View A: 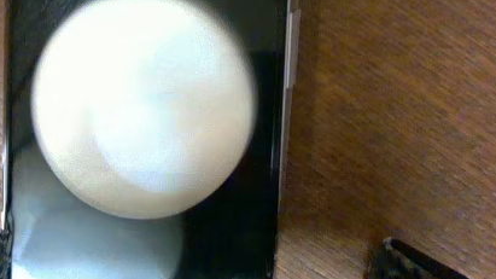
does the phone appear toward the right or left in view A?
Left.
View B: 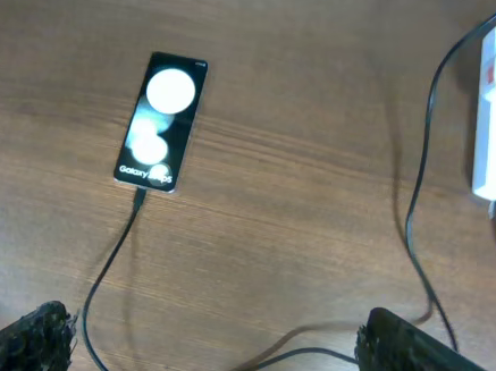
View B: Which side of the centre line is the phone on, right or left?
Left.
